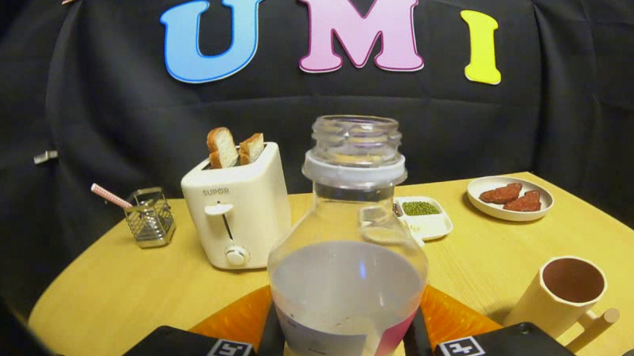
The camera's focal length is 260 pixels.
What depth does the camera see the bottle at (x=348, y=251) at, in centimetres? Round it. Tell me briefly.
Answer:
In camera coordinates, the bottle at (x=348, y=251) has a depth of 8 centimetres.
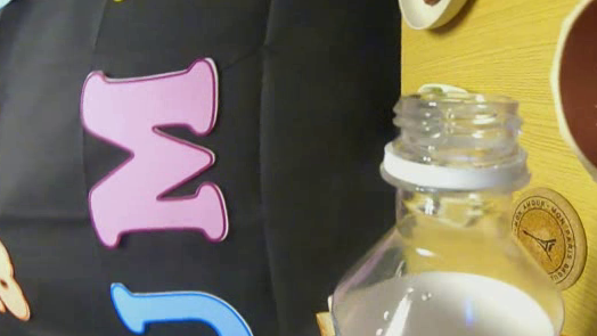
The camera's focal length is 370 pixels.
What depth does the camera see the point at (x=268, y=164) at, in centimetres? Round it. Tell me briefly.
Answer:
In camera coordinates, the point at (x=268, y=164) has a depth of 69 centimetres.
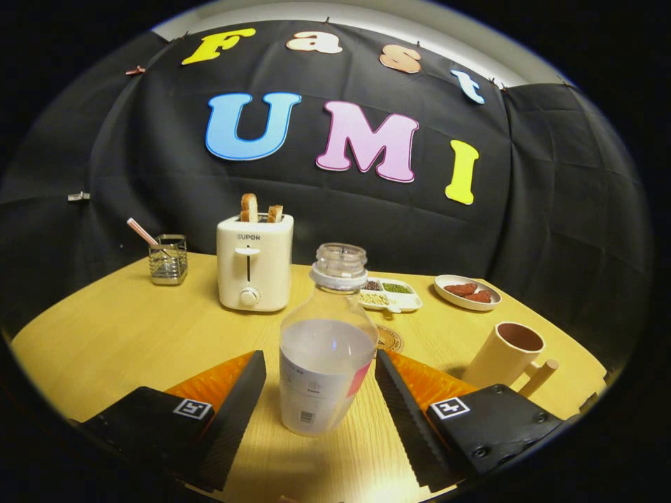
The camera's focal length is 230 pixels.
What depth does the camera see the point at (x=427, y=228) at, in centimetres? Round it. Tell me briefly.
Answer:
In camera coordinates, the point at (x=427, y=228) has a depth of 82 centimetres.
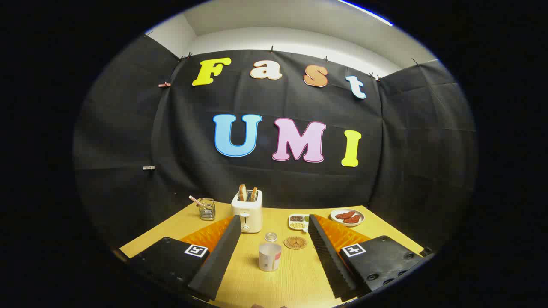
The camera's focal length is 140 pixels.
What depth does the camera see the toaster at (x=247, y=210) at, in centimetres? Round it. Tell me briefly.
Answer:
In camera coordinates, the toaster at (x=247, y=210) has a depth of 50 centimetres.
